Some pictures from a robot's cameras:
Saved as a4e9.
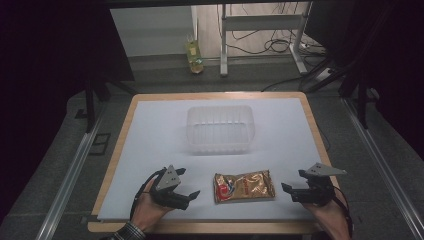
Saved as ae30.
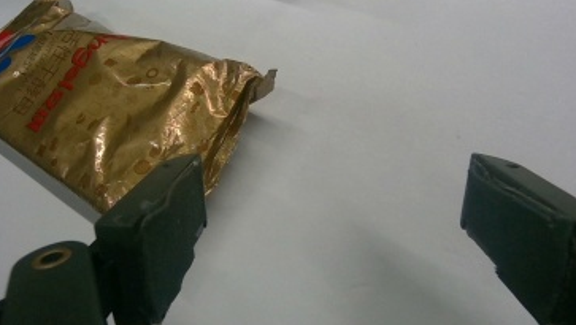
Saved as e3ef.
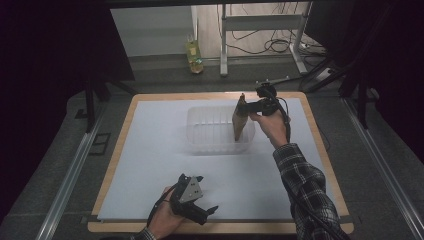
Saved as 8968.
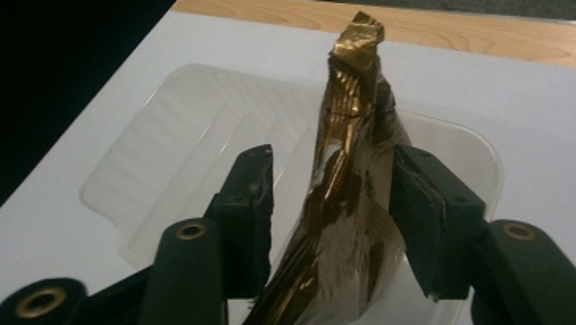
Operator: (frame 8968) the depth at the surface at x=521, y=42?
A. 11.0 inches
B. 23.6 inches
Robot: A.
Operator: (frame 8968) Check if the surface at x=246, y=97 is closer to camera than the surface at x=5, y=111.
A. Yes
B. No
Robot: A.
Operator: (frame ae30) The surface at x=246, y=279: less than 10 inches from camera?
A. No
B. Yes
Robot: B.
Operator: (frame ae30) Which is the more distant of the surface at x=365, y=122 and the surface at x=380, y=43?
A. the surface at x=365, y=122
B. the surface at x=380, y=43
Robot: B.
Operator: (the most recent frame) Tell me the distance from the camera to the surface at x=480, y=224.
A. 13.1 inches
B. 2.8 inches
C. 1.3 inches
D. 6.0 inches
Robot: B.
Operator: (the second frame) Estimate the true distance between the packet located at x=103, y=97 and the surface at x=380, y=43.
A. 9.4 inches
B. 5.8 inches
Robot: B.
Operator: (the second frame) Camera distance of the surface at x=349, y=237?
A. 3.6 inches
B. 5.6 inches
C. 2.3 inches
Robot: B.
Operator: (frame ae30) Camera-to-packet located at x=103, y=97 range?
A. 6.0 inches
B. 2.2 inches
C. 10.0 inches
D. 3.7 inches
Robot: A.
